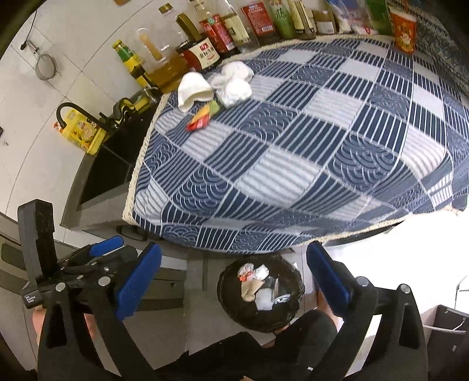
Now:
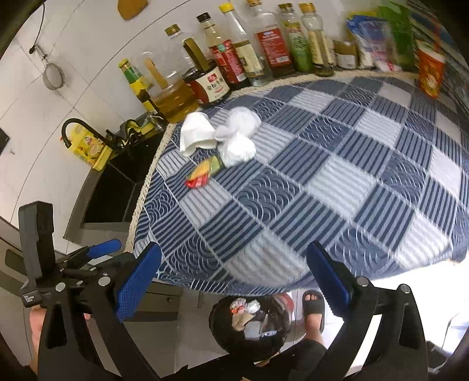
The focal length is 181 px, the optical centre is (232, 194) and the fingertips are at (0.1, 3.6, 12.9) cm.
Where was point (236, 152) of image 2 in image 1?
[234, 92]
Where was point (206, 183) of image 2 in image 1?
[207, 124]
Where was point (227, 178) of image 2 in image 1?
[227, 116]
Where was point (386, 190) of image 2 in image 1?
[376, 109]
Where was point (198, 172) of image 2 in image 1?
[198, 115]
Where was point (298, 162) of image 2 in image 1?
[292, 95]
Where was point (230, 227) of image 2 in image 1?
[236, 151]
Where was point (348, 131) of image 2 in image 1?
[333, 72]
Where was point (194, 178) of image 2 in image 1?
[195, 121]
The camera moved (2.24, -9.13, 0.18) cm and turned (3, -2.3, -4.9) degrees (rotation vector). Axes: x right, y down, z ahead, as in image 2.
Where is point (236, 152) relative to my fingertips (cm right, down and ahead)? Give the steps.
Same point in image 1: (234, 92)
Lens distortion: too large to triangulate
Estimated depth ≈ 27.2 cm
Right of the camera ≈ 0.6 cm
Down from the camera ≈ -6.5 cm
From the fingertips = (right, down, depth) - fingertips = (0.6, -6.5, 27.2) - (0.1, 3.6, 12.9) = (0.5, -10.1, 14.3) cm
Between the fingers? no
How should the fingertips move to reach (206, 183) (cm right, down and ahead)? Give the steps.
Same point in image 1: (207, 124)
Lens distortion: too large to triangulate
Estimated depth ≈ 30.1 cm
Right of the camera = (x - centre x) * depth / focal length = (206 - 232) * 30.1 / 181 = -4.3 cm
Down from the camera = (y - centre y) * depth / focal length = (183 - 194) * 30.1 / 181 = -1.8 cm
From the fingertips = (right, down, depth) - fingertips = (-4.3, -1.8, 30.1) - (0.1, 3.6, 12.9) = (-4.4, -5.4, 17.2) cm
Between the fingers? no
